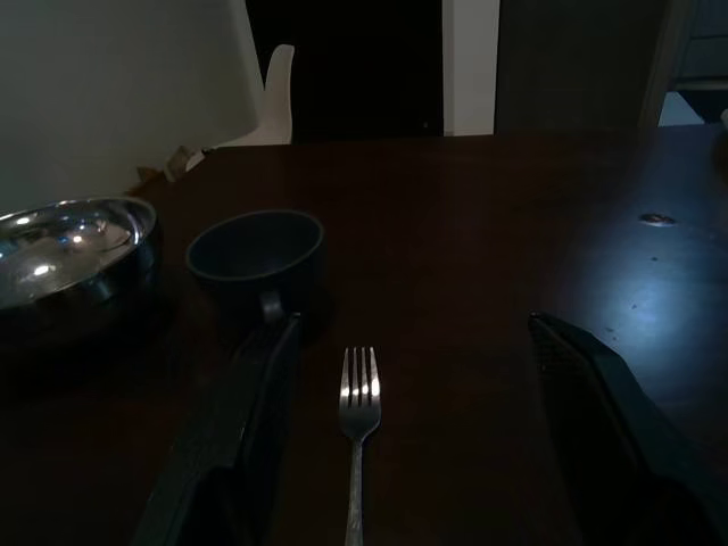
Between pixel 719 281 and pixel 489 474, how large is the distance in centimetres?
23.9

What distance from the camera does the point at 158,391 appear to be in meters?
0.282

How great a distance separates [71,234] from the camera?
0.368 meters

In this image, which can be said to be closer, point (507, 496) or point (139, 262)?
point (507, 496)

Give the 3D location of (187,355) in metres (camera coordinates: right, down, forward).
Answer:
(-0.119, 0.060, 0.309)

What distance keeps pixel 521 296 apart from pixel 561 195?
0.624ft

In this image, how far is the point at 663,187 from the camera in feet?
1.523

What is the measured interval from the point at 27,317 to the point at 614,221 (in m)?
0.450

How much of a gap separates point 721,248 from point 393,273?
25.8cm

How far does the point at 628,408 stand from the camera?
0.228 ft

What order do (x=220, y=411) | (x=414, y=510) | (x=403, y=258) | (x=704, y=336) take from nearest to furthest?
1. (x=220, y=411)
2. (x=414, y=510)
3. (x=704, y=336)
4. (x=403, y=258)

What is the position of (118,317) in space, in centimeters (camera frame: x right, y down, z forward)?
(-16.6, 3.5, 31.0)

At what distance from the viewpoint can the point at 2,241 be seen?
1.159 ft

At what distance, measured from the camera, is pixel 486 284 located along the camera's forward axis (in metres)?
0.347

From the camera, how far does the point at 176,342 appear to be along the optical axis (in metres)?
0.321

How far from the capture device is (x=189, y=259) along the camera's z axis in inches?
11.39

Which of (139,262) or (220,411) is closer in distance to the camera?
(220,411)

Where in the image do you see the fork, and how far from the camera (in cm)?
(358, 425), 24.4 cm
